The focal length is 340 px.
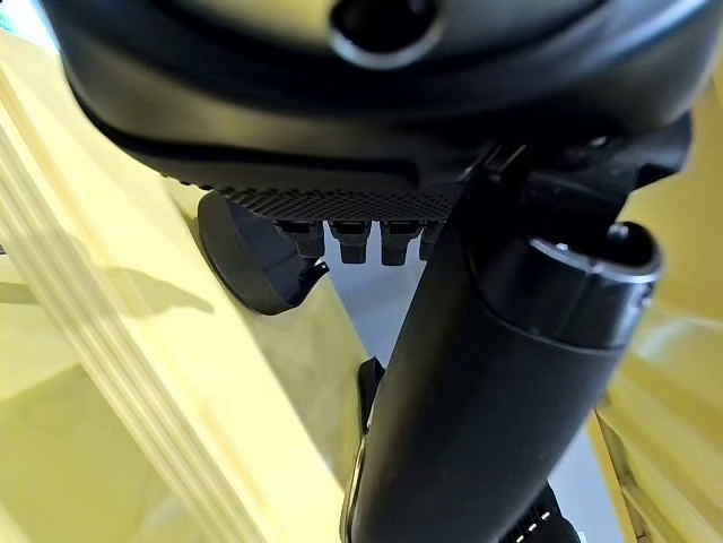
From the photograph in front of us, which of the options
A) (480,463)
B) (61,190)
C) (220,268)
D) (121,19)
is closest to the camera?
(121,19)

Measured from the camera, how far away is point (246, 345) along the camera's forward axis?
0.286 metres

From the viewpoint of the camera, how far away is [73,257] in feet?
0.567

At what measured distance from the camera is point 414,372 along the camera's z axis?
0.064 m

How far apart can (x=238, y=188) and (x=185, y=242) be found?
9.67 inches

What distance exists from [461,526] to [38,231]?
22.2cm

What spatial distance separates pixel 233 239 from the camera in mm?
277

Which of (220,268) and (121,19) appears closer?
(121,19)

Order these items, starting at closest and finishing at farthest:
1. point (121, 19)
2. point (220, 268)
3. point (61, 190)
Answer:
1. point (121, 19)
2. point (61, 190)
3. point (220, 268)

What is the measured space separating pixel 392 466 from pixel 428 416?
0.018 meters

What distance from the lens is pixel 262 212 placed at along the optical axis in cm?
8.3

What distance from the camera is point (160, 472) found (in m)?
0.198

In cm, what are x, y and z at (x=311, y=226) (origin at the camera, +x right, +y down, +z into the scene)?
(-2.5, -2.1, 12.4)

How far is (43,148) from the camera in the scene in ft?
0.585

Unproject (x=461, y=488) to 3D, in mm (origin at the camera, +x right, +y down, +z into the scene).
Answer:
(16, 39, 65)

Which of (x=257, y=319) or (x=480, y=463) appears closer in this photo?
(x=480, y=463)

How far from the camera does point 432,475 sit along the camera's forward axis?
0.066 metres

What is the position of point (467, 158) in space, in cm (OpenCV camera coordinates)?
(1.3, -1.8, 4.9)

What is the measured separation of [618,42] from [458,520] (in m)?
0.081

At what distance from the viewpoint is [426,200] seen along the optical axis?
0.207 feet

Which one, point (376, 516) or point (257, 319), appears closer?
point (376, 516)

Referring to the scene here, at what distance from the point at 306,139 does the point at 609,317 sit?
0.048 meters
